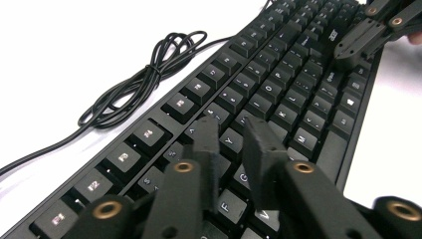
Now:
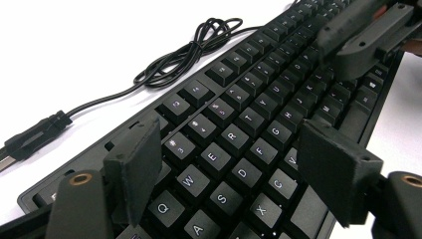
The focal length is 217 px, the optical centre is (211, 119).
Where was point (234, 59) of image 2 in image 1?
[195, 87]
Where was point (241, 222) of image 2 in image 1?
out of view
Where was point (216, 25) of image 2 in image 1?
[178, 40]
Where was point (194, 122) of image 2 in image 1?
[145, 180]
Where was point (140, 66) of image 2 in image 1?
[89, 99]
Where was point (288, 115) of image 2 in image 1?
hidden
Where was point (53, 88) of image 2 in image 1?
out of view
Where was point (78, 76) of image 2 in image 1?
[8, 121]
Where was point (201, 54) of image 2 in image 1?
[160, 79]
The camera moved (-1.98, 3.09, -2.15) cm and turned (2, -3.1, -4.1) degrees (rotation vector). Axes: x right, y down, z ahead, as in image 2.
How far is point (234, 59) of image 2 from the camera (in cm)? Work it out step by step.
Same point in image 1: (195, 87)
Lens distortion: small
Corrected for the turn = (195, 87) rotated by (-2, 3.1, 4.1) degrees = (209, 94)
Shift in y = 94 − 59 = 35 px
Pixels from centre = 94 − 119 = -25 px
Depth = (focal length × move down − pixels from centre × move ahead) / shift = (217 × 3.09 − (-25) × (-2.15)) / 35 = (670.53 − 53.75) / 35 = 616.78 / 35 = 17.6 cm
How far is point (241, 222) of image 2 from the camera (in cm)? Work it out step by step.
Same point in image 1: out of view, so can't triangulate
Estimated depth ≈ 10.7 cm
